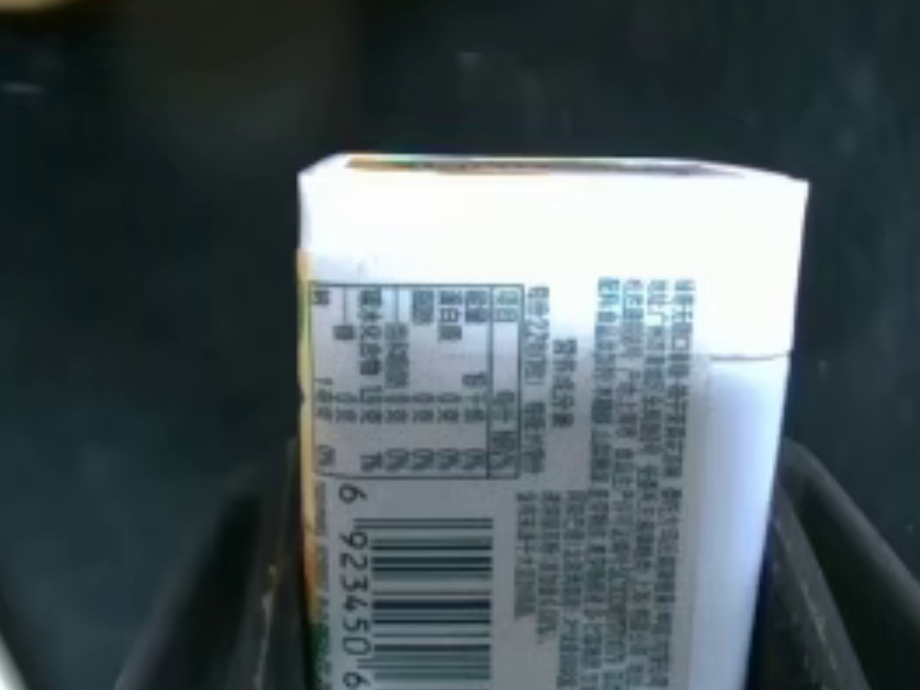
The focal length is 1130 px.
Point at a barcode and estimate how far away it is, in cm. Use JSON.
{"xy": [425, 660], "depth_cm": 9.7}
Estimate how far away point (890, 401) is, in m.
0.28
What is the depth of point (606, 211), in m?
0.09
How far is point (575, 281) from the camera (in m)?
0.09
